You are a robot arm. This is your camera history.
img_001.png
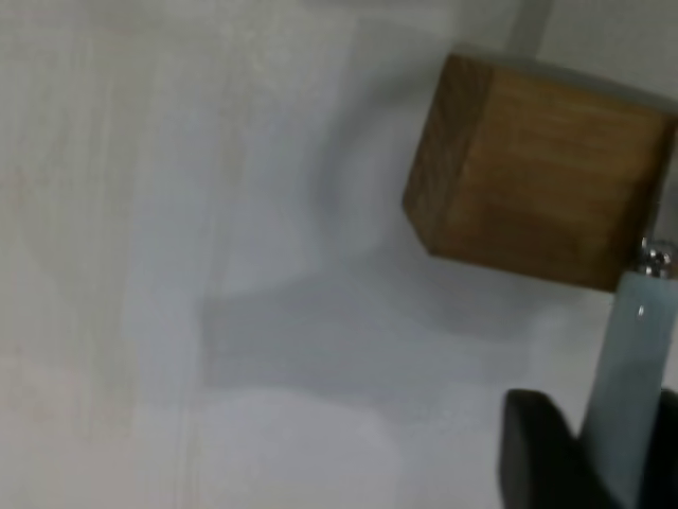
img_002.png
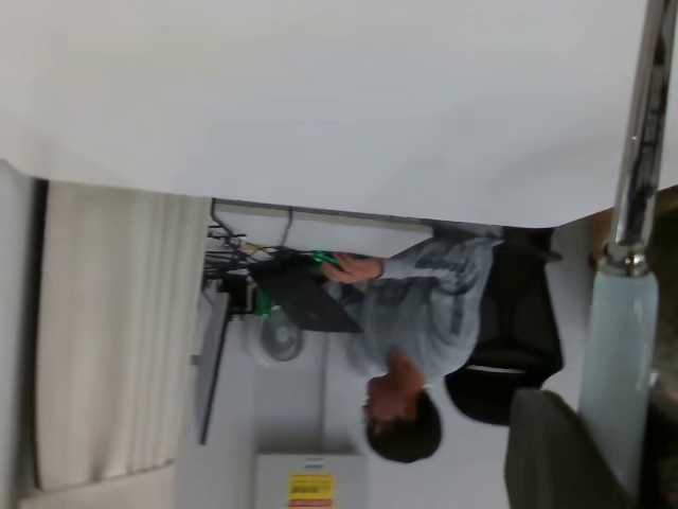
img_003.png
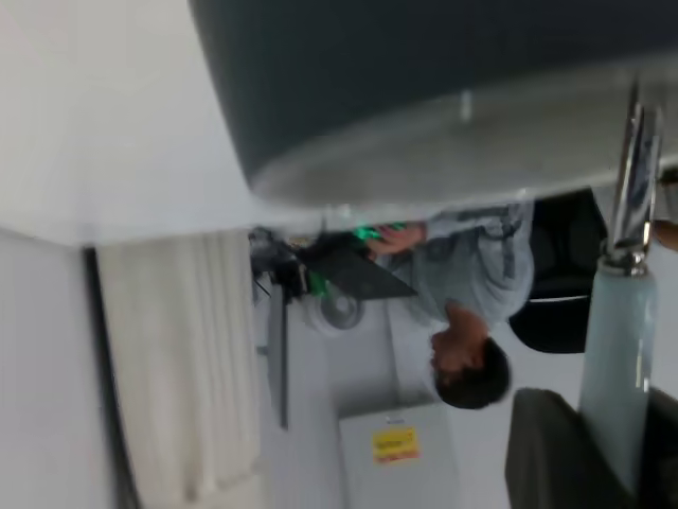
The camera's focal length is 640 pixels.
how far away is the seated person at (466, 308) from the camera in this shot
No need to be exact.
192 cm
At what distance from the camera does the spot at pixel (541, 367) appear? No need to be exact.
298 cm
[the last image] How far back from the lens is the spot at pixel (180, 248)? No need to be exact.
79 cm
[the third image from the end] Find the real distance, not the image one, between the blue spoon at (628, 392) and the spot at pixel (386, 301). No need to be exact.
6 cm
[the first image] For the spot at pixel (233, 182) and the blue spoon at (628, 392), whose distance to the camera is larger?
the spot at pixel (233, 182)
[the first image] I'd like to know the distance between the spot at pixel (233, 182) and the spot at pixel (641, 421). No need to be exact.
9 cm
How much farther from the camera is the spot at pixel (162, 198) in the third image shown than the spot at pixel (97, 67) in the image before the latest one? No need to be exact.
12 cm
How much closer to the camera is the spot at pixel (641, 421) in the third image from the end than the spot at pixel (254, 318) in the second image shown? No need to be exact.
280 cm
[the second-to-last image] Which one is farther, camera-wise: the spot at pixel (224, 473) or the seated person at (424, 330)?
the spot at pixel (224, 473)
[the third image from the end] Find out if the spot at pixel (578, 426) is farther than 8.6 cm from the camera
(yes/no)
yes
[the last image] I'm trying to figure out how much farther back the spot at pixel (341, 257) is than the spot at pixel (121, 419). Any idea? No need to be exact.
99 cm
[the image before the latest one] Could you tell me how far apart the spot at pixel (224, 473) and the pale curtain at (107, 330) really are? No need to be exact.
238 cm
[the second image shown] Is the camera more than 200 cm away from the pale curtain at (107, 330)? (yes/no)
no
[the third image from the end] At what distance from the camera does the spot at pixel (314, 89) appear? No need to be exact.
13 cm
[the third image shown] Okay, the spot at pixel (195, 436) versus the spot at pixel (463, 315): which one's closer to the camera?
the spot at pixel (195, 436)
